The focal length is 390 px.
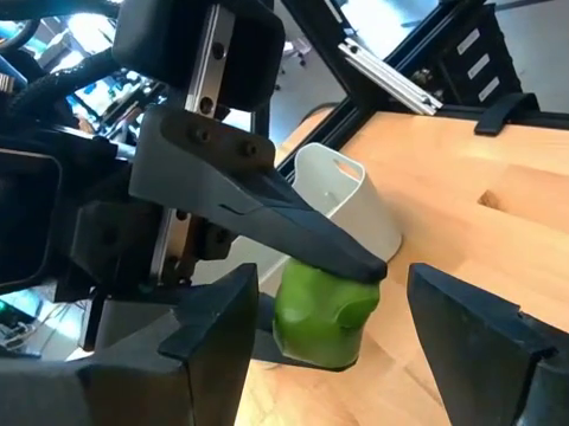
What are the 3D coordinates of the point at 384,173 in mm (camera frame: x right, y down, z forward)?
(112, -44, 422)

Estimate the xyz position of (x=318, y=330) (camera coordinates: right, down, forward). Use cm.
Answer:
(0.9, 3.1, 9.9)

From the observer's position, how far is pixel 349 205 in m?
0.292

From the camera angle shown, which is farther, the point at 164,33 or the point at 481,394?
the point at 164,33

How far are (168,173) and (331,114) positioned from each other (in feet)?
1.574

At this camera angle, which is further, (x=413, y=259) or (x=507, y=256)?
(x=413, y=259)

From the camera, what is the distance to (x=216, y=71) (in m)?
0.145

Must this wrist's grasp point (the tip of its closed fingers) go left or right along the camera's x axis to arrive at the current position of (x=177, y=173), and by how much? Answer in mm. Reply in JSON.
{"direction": "left", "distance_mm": 48}

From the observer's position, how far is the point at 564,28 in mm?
1576

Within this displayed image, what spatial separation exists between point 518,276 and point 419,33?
0.433 meters

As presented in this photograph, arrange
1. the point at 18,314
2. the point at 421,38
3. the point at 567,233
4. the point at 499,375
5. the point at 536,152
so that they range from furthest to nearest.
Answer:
the point at 18,314, the point at 421,38, the point at 536,152, the point at 567,233, the point at 499,375

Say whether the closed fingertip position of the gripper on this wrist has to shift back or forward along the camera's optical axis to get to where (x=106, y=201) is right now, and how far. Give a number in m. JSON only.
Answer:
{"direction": "forward", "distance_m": 0.032}

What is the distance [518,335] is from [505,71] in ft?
2.114

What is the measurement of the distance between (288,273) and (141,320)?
56mm

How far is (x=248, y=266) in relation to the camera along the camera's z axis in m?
0.100

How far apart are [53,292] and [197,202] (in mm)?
67

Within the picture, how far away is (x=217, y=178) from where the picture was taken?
11.5 centimetres

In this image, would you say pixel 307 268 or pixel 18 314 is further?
pixel 18 314

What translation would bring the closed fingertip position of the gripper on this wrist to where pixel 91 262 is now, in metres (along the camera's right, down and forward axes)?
(-0.083, -0.003, 0.028)

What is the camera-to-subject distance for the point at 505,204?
0.289 meters

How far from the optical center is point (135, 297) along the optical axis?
135mm

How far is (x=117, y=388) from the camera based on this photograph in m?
0.041

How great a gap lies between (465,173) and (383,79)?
0.639 feet

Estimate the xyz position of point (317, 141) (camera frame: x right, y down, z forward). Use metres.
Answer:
(0.048, -0.103, 0.553)

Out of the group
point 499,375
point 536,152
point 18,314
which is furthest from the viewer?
point 18,314

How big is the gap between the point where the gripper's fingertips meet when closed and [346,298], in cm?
1.0

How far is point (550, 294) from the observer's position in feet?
0.721
